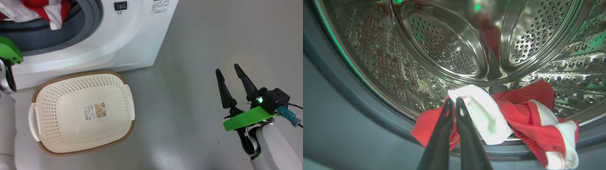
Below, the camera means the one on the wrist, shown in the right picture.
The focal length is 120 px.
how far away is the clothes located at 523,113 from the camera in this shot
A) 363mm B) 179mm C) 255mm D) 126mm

D) 126mm

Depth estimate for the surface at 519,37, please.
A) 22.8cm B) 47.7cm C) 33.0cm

C) 33.0cm

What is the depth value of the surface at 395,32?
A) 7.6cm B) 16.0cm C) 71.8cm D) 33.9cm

D) 33.9cm

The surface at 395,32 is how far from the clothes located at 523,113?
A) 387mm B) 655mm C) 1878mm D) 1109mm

A) 387mm

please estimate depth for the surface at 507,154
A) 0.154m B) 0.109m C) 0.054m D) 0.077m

A) 0.154m

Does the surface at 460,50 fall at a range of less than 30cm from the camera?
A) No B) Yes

A) No

